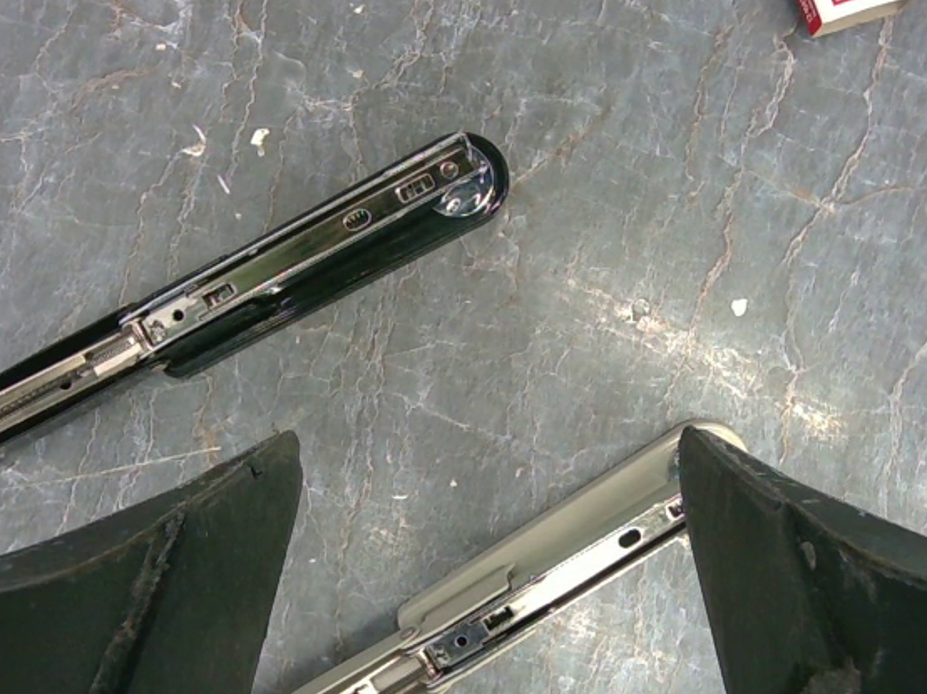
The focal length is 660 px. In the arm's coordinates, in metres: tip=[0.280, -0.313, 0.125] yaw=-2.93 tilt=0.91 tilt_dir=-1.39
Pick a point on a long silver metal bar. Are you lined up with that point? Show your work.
Long silver metal bar: at (618, 520)
Going straight down, the gripper lands at: (479, 424)
Offset right in the image: about 0.051 m
Offset up in the image: about -0.034 m
Image right, in the arm's axes = (cos(yaw), sin(yaw)) = (cos(-2.93), sin(-2.93)) = (-0.978, -0.210)
Image up, in the arm's axes = (-sin(yaw), cos(yaw)) = (0.210, -0.978)
Move = offset right * image right + offset up * image up = 0.051 * (-0.978, -0.210) + (-0.034) * (0.210, -0.978) = (-0.057, 0.023) m
Target = tip + move = (0.280, -0.313) + (-0.057, 0.023) = (0.223, -0.290) m
Length of the move = sqrt((-0.057)^2 + 0.023^2) = 0.061 m
Lined up (within 0.02 m)? 0.061 >= 0.02, so no
